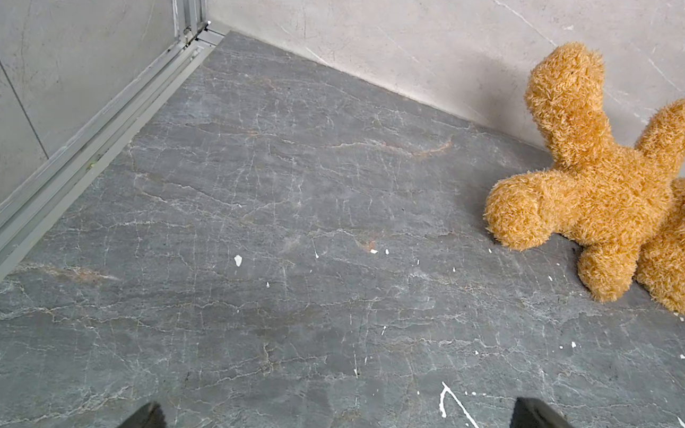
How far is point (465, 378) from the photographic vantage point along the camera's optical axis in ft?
0.963

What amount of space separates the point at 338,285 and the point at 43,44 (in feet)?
1.116

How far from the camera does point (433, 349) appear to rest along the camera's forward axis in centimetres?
30.2

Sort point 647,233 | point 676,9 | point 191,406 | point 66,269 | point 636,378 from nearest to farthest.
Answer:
point 191,406
point 66,269
point 636,378
point 647,233
point 676,9

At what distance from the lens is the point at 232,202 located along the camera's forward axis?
1.131 feet

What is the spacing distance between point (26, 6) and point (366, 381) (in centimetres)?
40.6

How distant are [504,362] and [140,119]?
0.424 m

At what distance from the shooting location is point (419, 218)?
1.278ft

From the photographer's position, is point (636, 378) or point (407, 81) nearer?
point (636, 378)

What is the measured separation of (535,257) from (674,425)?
17.7 centimetres

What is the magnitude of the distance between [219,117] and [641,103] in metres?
0.552

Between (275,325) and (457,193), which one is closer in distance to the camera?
(275,325)

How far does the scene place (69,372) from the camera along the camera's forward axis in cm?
23.4

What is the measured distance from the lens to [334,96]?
0.484 metres

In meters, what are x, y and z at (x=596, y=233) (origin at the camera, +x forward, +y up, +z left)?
(0.388, -0.021, -0.279)

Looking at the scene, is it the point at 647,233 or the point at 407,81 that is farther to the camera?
the point at 407,81

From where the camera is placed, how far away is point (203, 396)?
0.243m

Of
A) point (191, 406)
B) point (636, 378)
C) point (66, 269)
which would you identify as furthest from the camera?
point (636, 378)

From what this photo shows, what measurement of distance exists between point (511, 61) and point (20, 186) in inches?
23.24

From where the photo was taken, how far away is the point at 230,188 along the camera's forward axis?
0.354 meters

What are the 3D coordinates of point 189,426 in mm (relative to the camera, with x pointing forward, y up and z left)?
(230, -132, 101)

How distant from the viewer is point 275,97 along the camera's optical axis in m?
0.455

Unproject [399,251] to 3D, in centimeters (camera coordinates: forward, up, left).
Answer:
(35.6, -3.6, -5.8)
